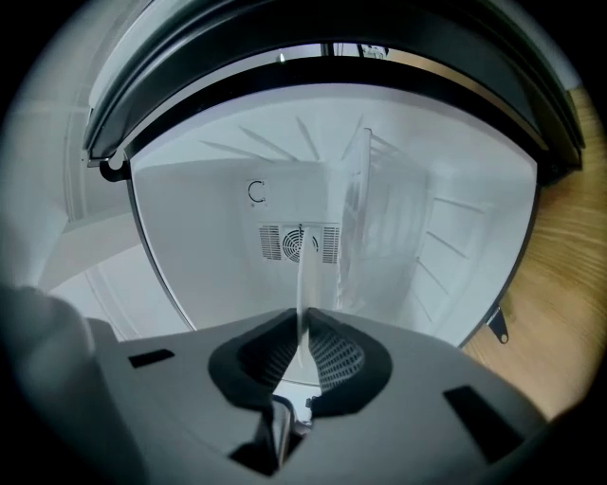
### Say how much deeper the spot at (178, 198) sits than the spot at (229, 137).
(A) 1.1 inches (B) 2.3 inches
B

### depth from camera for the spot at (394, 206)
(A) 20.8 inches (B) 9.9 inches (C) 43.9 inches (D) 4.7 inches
B

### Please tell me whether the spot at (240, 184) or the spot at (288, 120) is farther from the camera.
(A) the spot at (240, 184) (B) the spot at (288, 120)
A

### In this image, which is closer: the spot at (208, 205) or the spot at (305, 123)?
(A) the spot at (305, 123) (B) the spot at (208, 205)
A

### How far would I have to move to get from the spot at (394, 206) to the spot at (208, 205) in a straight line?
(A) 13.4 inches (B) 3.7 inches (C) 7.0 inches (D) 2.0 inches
A

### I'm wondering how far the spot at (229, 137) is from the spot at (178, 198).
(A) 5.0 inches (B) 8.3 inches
A

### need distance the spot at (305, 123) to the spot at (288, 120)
0.5 inches

